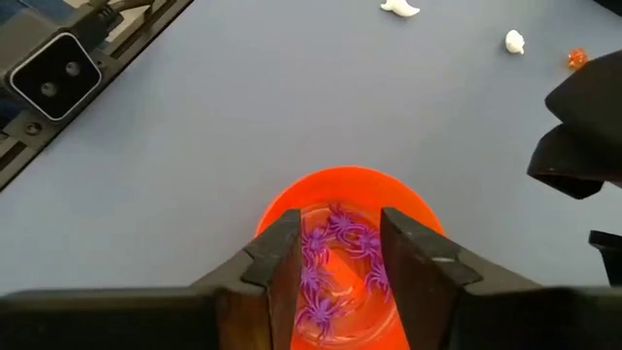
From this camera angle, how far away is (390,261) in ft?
0.31

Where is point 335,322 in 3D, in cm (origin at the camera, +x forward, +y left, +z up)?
(19.8, -1.7, -9.2)

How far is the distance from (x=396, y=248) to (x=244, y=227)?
0.14 meters

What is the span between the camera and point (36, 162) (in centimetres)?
19.8

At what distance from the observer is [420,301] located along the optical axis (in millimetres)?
76

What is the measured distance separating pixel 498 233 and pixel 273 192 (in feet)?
0.59

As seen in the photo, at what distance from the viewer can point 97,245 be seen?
7.46 inches

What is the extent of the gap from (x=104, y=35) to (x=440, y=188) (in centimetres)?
26.4

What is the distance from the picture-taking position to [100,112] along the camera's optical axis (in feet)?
0.71

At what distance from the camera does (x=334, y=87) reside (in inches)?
10.33

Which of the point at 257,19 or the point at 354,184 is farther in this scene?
the point at 257,19

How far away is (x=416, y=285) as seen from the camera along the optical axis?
77 millimetres

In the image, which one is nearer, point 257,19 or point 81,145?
point 81,145

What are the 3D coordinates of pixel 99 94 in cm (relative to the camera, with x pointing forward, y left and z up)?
(22.1, 14.7, 5.7)

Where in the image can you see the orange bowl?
[291,198]

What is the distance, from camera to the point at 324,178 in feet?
0.63

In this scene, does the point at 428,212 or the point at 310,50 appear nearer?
the point at 428,212

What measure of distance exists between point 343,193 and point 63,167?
181mm
